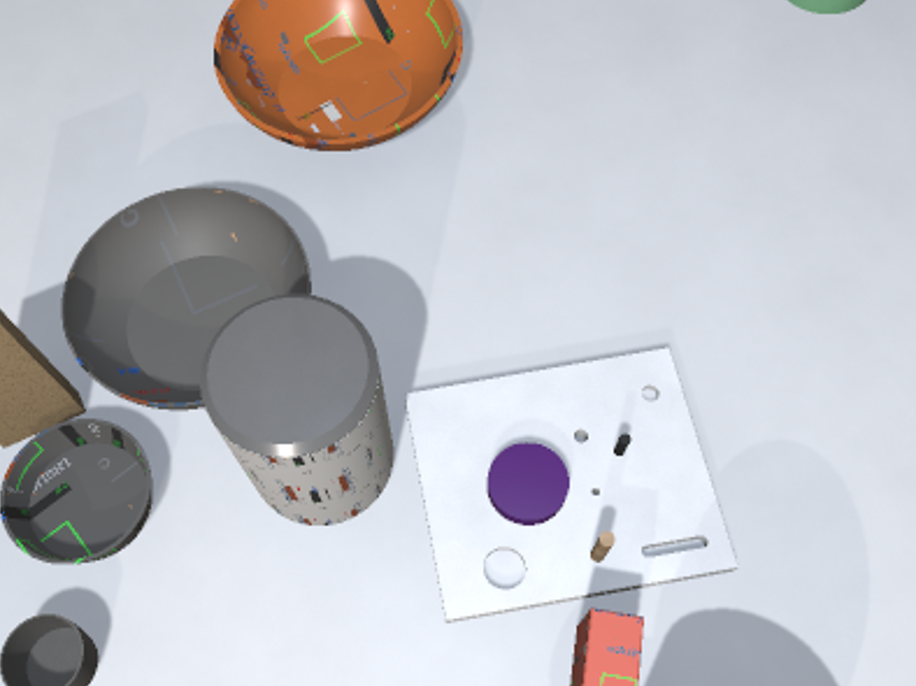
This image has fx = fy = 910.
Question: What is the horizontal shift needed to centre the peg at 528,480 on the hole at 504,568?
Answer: 1.7 inches

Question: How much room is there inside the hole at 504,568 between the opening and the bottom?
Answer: 0.2 inches

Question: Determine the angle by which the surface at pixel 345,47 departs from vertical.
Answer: 89°

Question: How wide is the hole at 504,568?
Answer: 0.8 inches

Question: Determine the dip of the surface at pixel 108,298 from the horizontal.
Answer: 47°

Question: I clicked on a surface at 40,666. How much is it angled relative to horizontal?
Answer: 2°

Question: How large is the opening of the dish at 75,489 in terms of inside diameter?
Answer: 2.8 inches

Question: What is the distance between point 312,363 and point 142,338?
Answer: 6.7 inches

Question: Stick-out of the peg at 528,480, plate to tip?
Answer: 0.4 inches

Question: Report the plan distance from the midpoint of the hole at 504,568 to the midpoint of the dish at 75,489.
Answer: 8.4 inches

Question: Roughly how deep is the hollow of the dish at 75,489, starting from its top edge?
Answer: 0.7 inches

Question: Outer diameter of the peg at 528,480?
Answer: 1.6 inches

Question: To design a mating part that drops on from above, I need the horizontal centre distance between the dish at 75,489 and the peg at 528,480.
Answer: 8.8 inches

